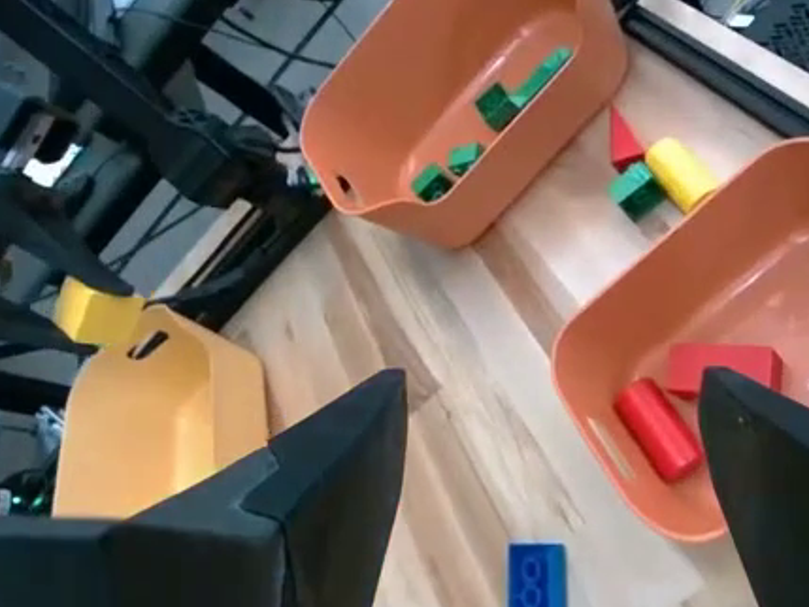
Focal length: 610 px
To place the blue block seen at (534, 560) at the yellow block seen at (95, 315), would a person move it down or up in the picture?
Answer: up
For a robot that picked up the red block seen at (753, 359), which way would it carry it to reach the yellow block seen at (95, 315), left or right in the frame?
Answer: left
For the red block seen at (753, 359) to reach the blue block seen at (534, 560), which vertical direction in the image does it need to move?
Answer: down
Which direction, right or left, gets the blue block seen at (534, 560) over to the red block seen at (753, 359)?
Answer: right
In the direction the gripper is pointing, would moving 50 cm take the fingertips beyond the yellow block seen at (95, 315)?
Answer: yes
